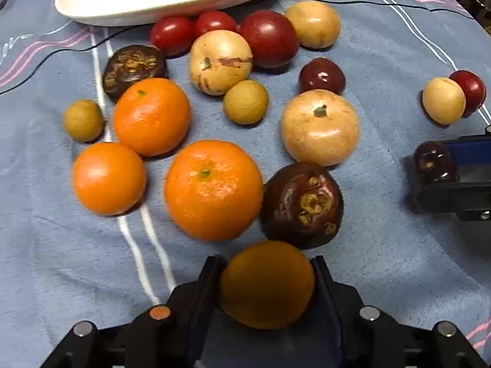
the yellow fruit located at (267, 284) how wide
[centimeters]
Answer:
Looks like 3.6 cm.
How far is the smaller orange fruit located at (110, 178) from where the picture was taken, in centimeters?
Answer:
10.7 cm from the camera.
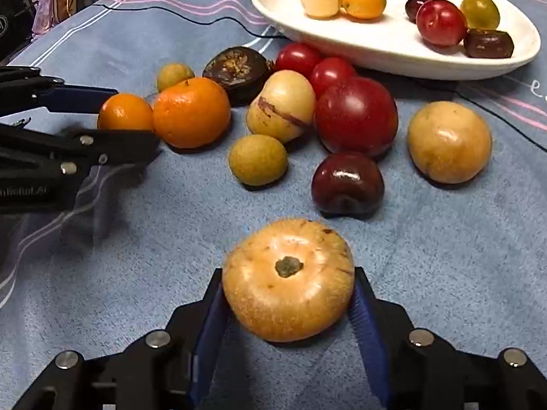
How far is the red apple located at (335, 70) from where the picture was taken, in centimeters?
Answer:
17.4 cm from the camera.
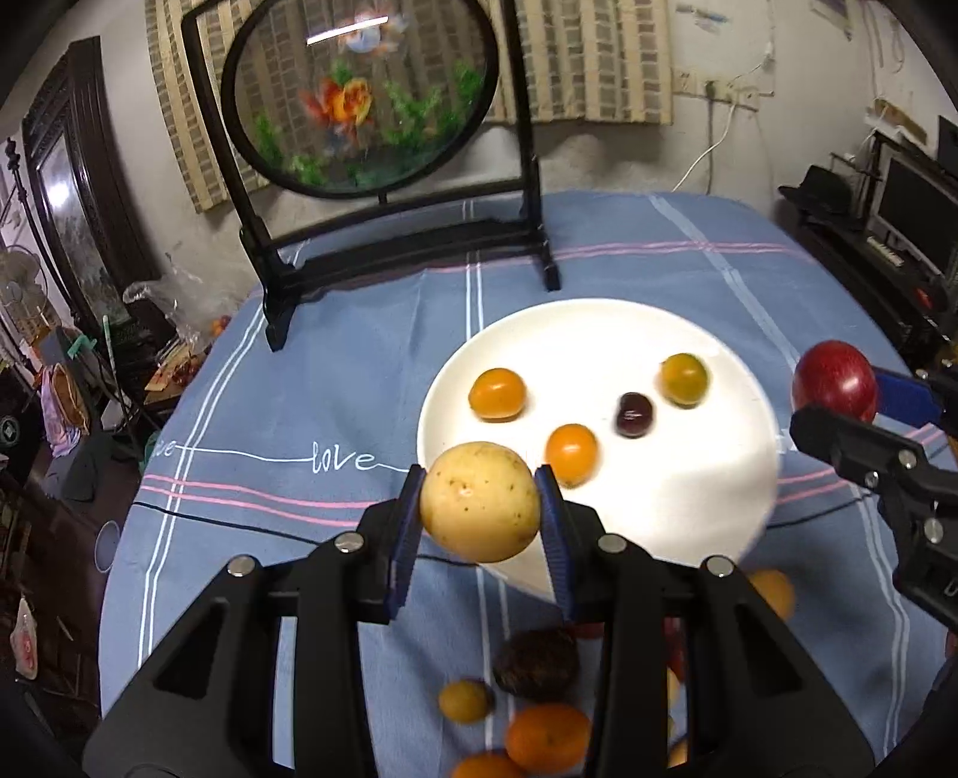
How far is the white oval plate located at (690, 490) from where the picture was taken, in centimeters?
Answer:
20.9 cm from the camera.
